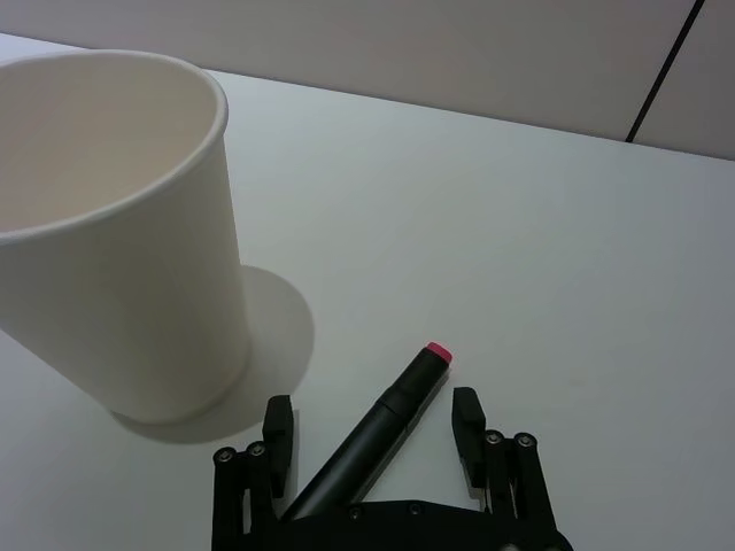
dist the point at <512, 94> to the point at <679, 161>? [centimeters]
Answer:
12.2 cm
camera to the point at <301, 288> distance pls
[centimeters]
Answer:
25.2 cm
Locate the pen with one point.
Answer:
<384, 425>
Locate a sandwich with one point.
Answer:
I don't see a sandwich.
